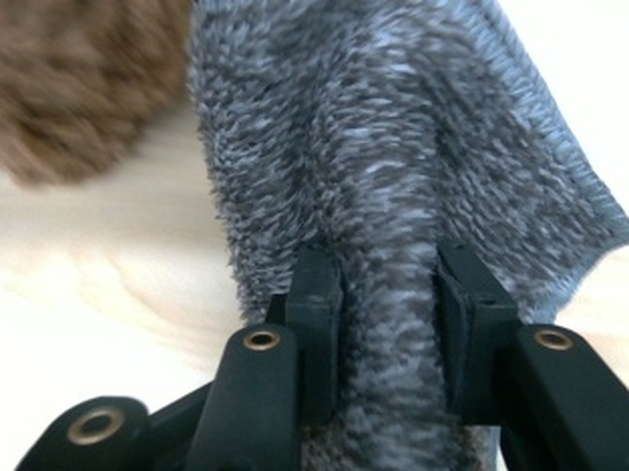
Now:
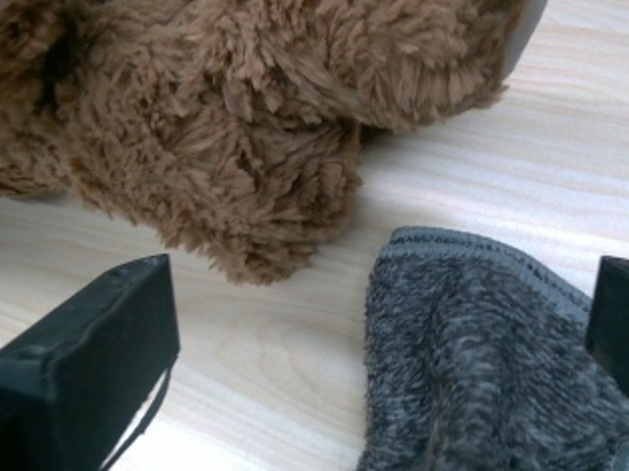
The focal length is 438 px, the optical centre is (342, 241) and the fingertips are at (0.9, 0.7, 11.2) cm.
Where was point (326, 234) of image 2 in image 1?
[147, 98]
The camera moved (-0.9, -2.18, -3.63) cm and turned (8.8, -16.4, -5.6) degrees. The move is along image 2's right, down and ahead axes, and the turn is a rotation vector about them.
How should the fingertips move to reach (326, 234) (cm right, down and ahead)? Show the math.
Match in image 1: (147, 98)
Lens distortion: small
Without the rotation = (147, 98) rotated by (-8.8, 16.4, 5.6) degrees = (298, 167)
Disparity in y = 167 - 234 = -67 px
Pixels from centre = 167 - 241 = -74 px
Depth = (focal length * move down - pixels from centre * move ahead) / disparity = (438 * (-2.18) - (-74) * (-3.63)) / (-67) = (-954.84 - 268.62) / (-67) = -1223.46 / (-67) = 18.3 cm
Right of the camera = (x - centre x) * depth / focal length = (326 - 342) * 18.3 / 438 = -0.7 cm
Down from the camera = (y - centre y) * depth / focal length = (234 - 241) * 18.3 / 438 = -0.3 cm
Offset = (right, down, depth) - fingertips = (-0.7, -0.3, 18.3) - (0.9, 0.7, 11.2) = (-1.6, -1.0, 7.1) cm
Between the fingers? no
